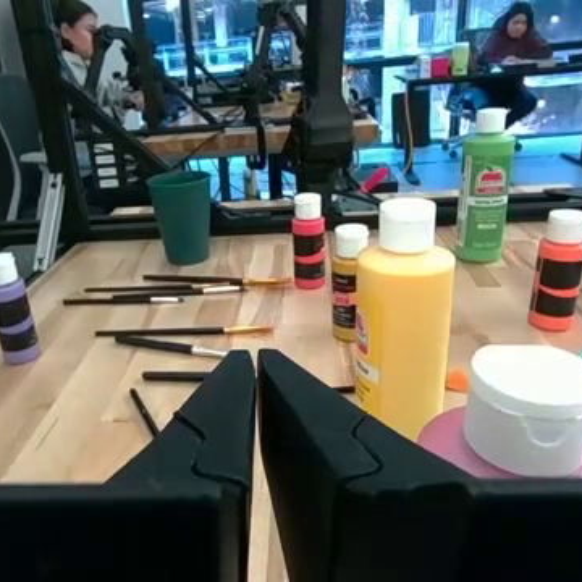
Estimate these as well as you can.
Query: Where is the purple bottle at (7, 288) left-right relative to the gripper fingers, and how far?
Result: Left by 19.2 cm
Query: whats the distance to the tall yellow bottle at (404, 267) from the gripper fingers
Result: 17.4 cm
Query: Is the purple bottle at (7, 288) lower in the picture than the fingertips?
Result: No
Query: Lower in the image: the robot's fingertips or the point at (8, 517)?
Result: The point at (8, 517)
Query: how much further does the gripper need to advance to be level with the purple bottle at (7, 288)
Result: 33.2 cm
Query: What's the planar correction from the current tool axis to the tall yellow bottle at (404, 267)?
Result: Right by 8.3 cm / down by 2.5 cm
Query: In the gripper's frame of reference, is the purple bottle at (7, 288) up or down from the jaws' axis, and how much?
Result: Down by 10.4 cm
